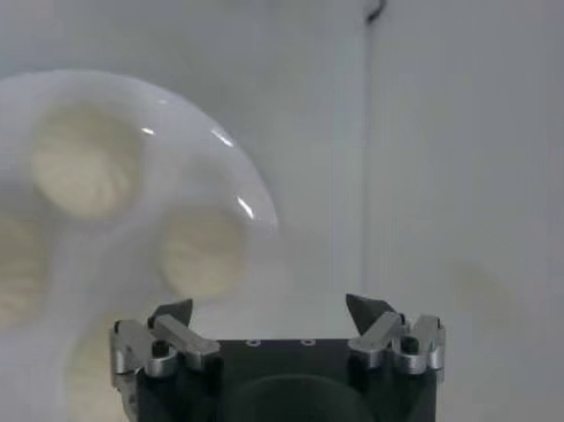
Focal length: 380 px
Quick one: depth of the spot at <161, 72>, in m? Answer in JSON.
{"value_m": 0.35}

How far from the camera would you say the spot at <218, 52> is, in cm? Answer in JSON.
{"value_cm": 39}

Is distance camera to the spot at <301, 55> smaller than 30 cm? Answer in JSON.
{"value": false}

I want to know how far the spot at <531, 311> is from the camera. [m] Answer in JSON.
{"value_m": 0.35}

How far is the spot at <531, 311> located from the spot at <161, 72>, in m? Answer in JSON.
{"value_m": 0.40}

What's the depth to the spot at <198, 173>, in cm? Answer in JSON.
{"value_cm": 35}

